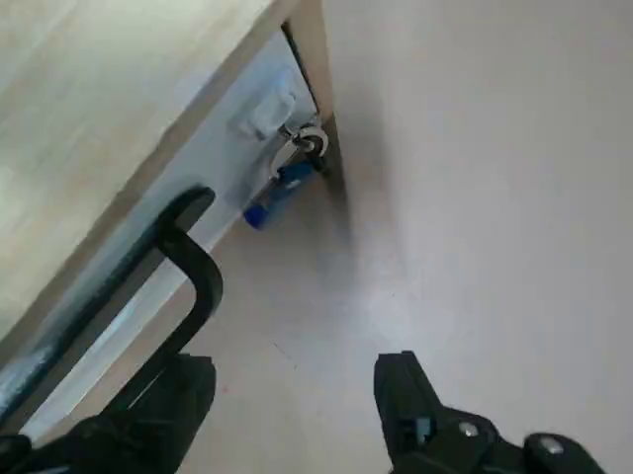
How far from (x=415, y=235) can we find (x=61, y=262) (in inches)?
9.76

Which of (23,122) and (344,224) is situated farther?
(344,224)

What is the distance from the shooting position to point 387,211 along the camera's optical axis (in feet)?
0.974

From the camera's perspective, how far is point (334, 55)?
28.1 cm

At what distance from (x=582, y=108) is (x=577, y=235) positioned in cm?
9.4

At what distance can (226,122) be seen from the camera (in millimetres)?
115

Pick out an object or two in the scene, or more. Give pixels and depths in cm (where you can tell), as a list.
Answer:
- white plastic hook [272,113]: 12.9 cm
- long black curved drawer handle [206,281]: 14.0 cm
- small silvery metal key [285,159]

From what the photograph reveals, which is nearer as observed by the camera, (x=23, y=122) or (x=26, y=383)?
(x=23, y=122)

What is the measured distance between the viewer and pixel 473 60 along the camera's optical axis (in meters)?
0.275

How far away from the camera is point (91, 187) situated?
89mm

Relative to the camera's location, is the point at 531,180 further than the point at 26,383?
Yes

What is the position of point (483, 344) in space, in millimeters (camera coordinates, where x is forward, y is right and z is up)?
(308, 132, -84)

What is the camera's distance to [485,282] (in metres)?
0.300

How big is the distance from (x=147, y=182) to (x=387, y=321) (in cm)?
25.0

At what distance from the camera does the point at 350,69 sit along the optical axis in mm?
282

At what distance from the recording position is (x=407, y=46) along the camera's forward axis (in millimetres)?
277

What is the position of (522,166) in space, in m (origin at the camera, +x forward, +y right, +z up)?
(0.285, 0.152, 0.056)

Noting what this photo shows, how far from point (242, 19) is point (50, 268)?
7.4cm
